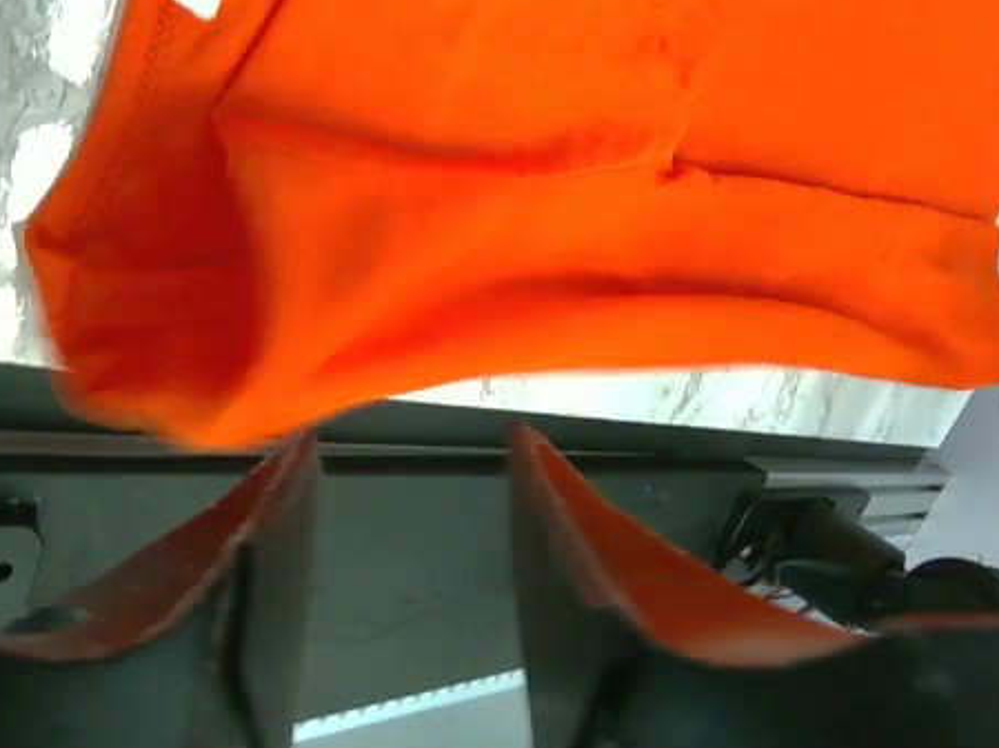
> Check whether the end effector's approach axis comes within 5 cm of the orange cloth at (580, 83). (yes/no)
No.
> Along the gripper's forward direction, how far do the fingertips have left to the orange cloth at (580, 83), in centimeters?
Approx. 16.2 cm.
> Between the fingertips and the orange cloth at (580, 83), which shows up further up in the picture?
The orange cloth at (580, 83).
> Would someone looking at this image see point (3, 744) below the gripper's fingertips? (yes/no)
Yes.
